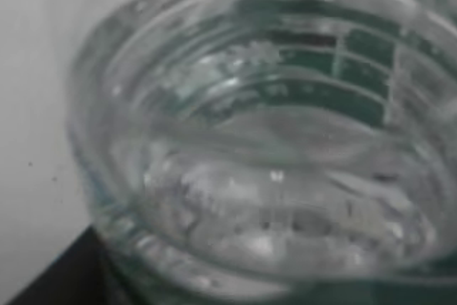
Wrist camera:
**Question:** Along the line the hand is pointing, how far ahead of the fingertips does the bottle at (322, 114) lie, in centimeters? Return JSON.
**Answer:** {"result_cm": 8.0}

